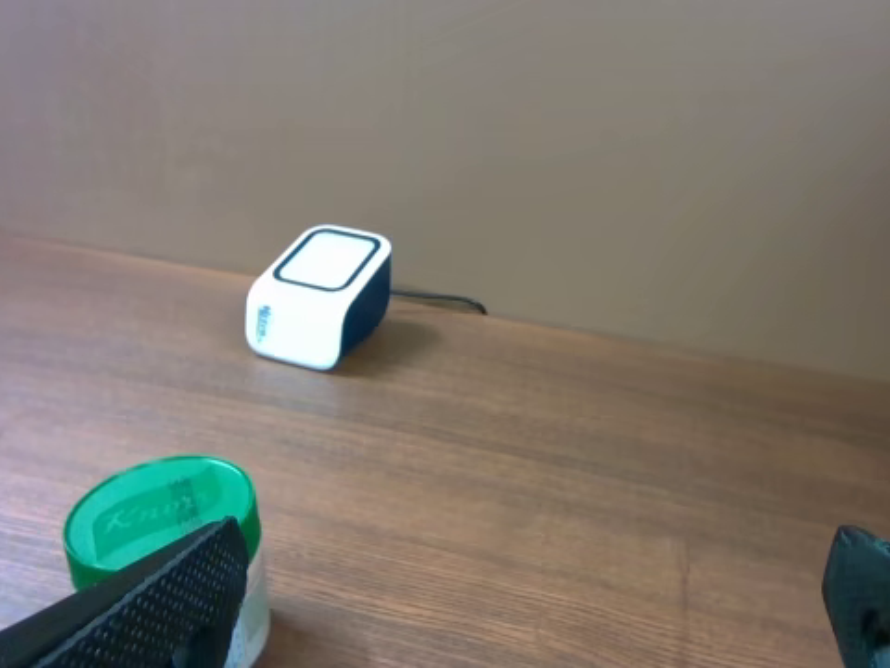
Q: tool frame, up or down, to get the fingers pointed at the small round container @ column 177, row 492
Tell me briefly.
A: It's down in the gripper's frame.
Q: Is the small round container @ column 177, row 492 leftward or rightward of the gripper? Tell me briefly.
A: From what I can see, left.
